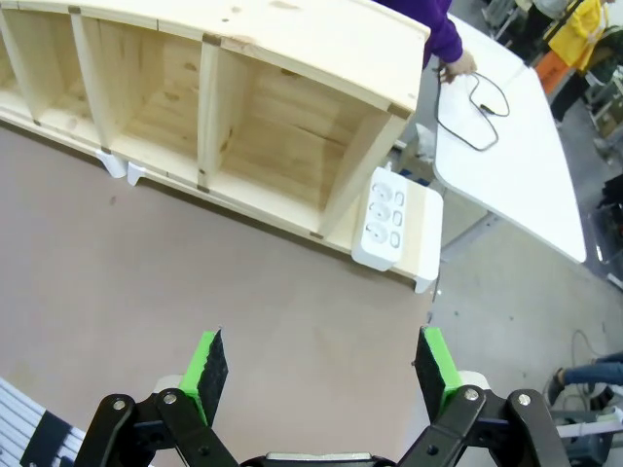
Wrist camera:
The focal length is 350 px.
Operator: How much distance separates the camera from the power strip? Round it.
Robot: 22 inches.
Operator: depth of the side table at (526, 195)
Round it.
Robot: 35 inches.
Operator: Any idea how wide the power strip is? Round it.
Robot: 3 inches.
